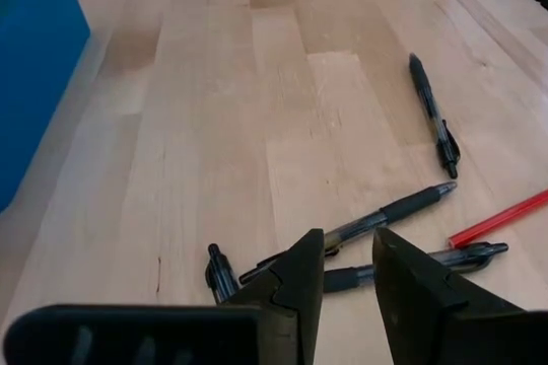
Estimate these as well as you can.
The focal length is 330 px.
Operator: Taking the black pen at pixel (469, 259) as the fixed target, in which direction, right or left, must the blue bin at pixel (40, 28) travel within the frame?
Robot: Right.
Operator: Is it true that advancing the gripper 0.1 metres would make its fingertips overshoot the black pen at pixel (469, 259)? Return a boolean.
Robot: True
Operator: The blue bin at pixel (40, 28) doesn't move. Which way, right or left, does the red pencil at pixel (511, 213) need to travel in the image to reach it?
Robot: Left.
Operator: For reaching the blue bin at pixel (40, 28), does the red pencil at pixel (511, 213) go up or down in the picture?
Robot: Up.
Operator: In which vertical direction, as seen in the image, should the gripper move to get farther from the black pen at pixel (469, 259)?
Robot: Up.
